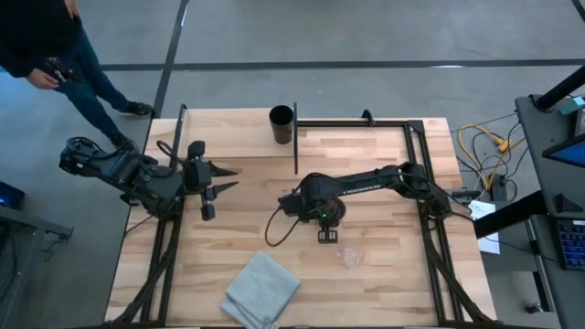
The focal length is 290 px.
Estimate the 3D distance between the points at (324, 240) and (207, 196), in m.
0.35
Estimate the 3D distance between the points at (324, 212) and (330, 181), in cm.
13.0
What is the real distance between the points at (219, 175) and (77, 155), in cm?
31.6
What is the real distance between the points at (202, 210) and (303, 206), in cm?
25.3
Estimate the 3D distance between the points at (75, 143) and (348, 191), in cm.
65.2
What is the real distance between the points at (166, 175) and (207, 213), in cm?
13.4
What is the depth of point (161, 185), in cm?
55.1
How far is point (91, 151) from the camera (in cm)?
64.9
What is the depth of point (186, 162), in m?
0.62
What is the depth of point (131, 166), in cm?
59.8
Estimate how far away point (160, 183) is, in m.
0.55
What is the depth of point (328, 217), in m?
0.83
